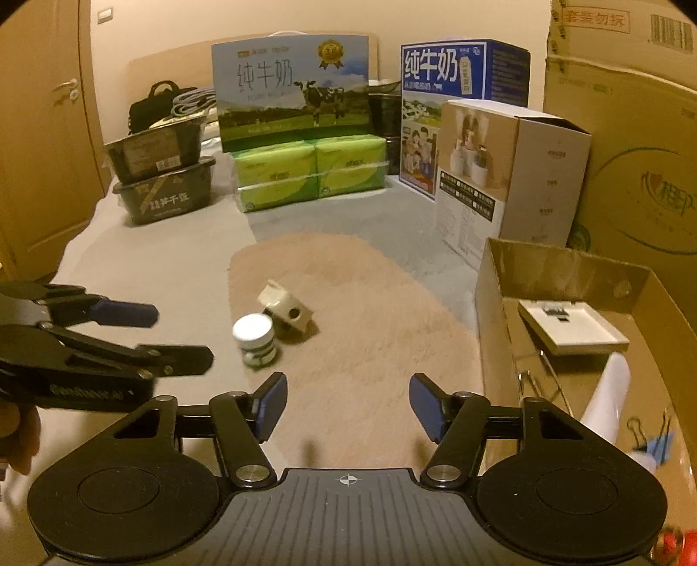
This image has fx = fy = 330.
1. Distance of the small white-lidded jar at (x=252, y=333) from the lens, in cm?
23.6 centimeters
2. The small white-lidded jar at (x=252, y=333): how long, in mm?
42 millimeters
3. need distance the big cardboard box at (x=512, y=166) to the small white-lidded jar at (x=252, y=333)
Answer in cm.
27.1 centimeters
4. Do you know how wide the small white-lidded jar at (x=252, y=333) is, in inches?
1.1 inches
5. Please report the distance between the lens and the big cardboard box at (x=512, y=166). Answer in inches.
10.2 inches
